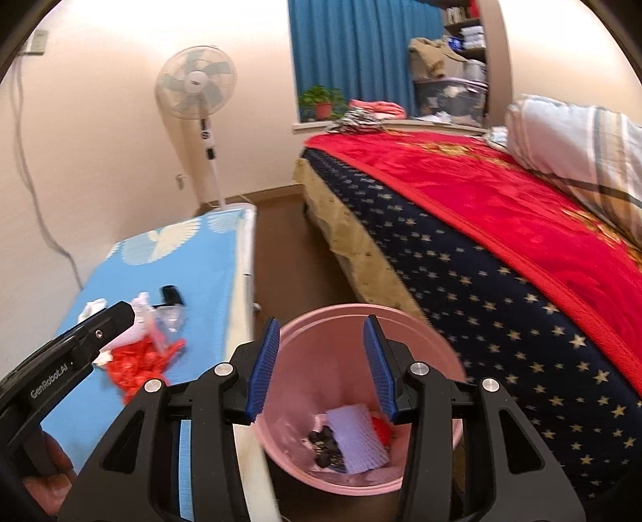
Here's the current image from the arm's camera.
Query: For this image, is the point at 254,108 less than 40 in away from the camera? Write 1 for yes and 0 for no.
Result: 0
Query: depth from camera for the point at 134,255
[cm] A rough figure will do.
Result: 52 cm
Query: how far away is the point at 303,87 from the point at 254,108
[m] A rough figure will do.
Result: 0.80 m
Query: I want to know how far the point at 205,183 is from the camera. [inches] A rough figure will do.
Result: 60 in
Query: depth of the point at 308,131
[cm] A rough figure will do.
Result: 153 cm
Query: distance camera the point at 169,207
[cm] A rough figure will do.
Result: 108 cm
